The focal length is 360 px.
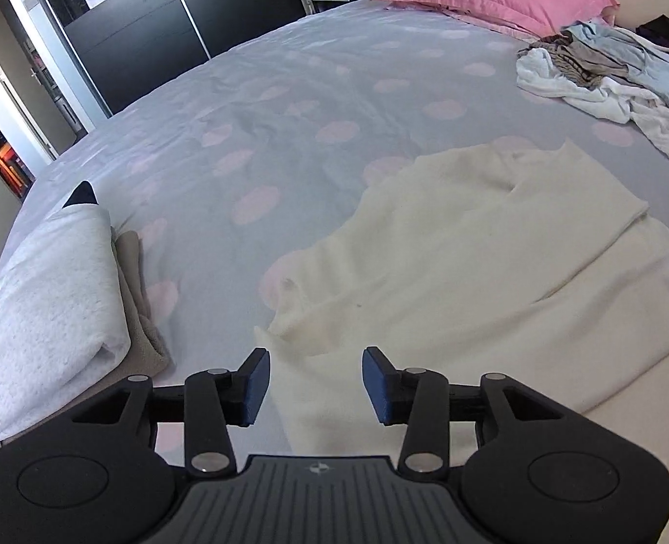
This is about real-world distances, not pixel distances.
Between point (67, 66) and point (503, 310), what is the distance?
245.5cm

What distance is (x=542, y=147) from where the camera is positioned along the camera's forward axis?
0.41 m

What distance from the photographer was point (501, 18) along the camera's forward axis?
0.71 metres

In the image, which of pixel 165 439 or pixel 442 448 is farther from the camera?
pixel 165 439

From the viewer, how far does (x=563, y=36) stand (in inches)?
20.59

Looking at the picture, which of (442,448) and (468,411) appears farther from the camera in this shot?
(468,411)

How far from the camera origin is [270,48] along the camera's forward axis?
1.03 m

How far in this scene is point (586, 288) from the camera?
275 millimetres

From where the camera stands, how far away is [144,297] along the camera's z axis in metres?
0.41

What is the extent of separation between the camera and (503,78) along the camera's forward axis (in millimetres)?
550

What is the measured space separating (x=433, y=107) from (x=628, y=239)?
36.3 centimetres

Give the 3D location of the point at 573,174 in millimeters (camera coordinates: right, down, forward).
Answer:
(283, -114, 350)

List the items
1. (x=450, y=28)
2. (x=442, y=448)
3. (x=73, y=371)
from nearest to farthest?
(x=442, y=448) → (x=73, y=371) → (x=450, y=28)

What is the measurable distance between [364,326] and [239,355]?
120 millimetres

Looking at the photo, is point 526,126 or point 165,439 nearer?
point 165,439

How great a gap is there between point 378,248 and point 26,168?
13.112 feet

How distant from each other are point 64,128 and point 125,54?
2131mm

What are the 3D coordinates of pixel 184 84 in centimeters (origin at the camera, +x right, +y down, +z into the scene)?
(-50.6, -64.5, 105.1)

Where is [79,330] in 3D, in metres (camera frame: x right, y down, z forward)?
(-0.234, 0.055, 0.272)

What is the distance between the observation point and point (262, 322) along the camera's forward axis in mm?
341

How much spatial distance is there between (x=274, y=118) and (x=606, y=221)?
571 mm

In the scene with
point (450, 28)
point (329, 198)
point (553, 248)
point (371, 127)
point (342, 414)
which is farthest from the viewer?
point (450, 28)

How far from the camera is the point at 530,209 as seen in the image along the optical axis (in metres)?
0.35
